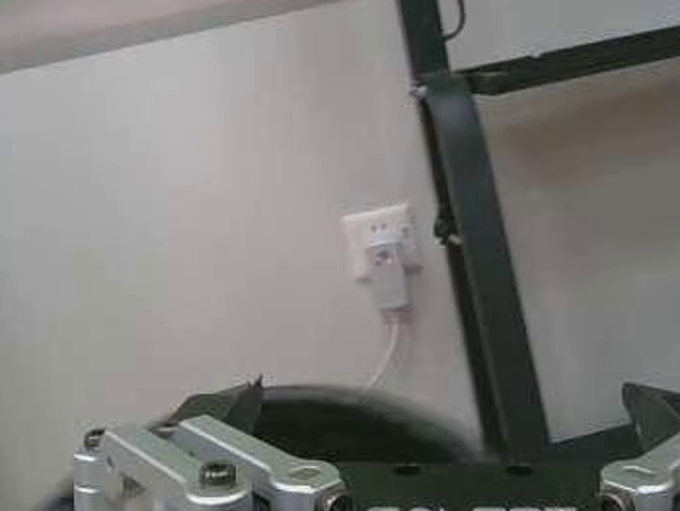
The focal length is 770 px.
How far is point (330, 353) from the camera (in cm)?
99.8
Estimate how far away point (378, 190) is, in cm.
96.0
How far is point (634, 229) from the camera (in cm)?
99.5
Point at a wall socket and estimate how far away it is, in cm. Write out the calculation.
Position in the image: (367, 227)
Opposite edges: (347, 248), (416, 235)
Apparent size = √((416 − 347)² + (248 − 235)²) = 70 px
Real size ≈ 8.8 cm
Depth = focal length × real size / apparent size = 770 × 8.8 / 70 = 96.8 cm
